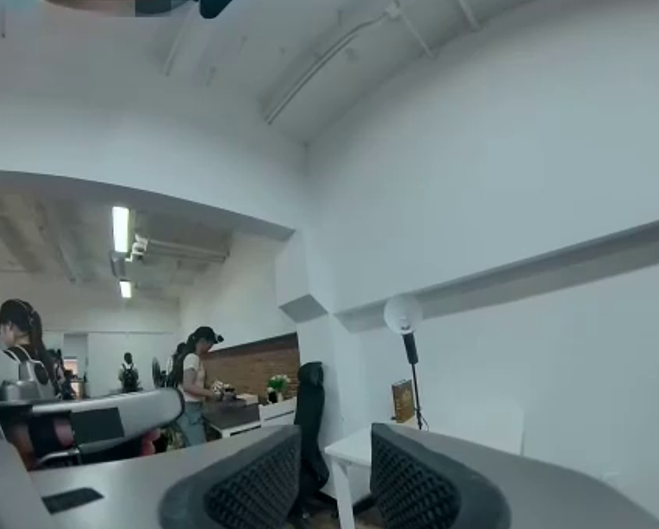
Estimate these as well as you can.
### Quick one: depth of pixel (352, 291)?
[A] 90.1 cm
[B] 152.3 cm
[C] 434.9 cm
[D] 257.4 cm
B

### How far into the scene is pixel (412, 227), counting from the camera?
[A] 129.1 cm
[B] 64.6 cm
A

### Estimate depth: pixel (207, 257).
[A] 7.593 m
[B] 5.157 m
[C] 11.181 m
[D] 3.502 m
D

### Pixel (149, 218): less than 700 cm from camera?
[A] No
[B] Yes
B

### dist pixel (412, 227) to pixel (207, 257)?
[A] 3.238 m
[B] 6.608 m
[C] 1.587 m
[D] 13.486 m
A

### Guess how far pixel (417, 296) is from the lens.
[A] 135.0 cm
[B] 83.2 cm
A

